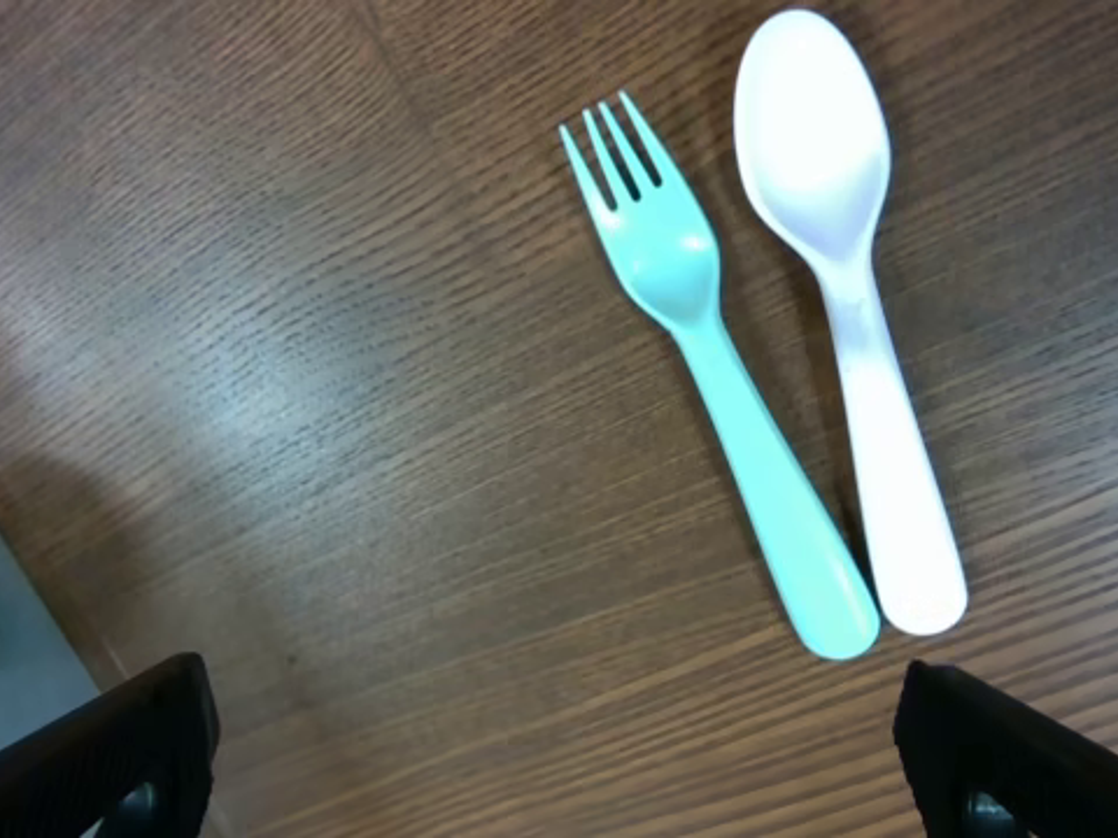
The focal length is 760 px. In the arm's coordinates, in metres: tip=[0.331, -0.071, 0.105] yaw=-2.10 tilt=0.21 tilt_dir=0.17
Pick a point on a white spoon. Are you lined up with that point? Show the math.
White spoon: pixel (807, 115)
Spot straight below the gripper: (635, 430)
Offset right in the image ≈ 0.037 m
Offset up in the image ≈ 0.079 m
Image right, in the arm's axes = (cos(yaw), sin(yaw)) = (cos(-2.10), sin(-2.10)) = (-0.505, -0.863)
Image up, in the arm's axes = (-sin(yaw), cos(yaw)) = (0.863, -0.505)
Move = offset right × image right + offset up × image up = 0.037 × (-0.505, -0.863) + 0.079 × (0.863, -0.505) = (0.049, -0.072) m
Target = tip + move = (0.331, -0.071) + (0.049, -0.072) = (0.380, -0.143) m
Length of the move = √(0.049² + (-0.072)²) = 0.087 m
Lined up (within 0.02 m)? 0.087 ≥ 0.02, so no
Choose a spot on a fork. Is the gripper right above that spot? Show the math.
Fork: pixel (653, 229)
Spot straight below the gripper: (635, 430)
Offset right in the image ≈ 0.004 m
Offset up in the image ≈ 0.053 m
Image right, in the arm's axes = (cos(yaw), sin(yaw)) = (cos(-2.10), sin(-2.10)) = (-0.505, -0.863)
Image up, in the arm's axes = (-sin(yaw), cos(yaw)) = (0.863, -0.505)
Move = offset right × image right + offset up × image up = 0.004 × (-0.505, -0.863) + 0.053 × (0.863, -0.505) = (0.044, -0.030) m
Target = tip + move = (0.331, -0.071) + (0.044, -0.030) = (0.375, -0.101) m
Length of the move = √(0.044² + (-0.030)²) = 0.053 m
Lined up (within 0.02 m)? 0.053 ≥ 0.02, so no
